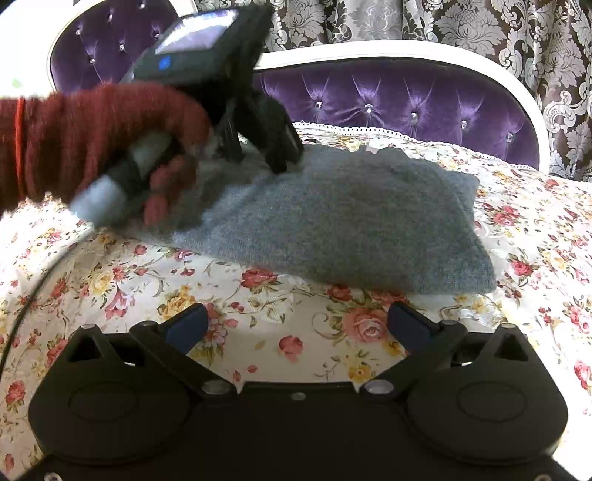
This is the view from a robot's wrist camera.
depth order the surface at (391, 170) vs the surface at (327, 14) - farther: The surface at (327, 14)
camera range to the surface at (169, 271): 16.7 centimetres
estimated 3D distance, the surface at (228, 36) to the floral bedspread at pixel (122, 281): 17.3 centimetres
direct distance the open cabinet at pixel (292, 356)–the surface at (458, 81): Not found
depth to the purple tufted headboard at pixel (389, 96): 41.4 centimetres
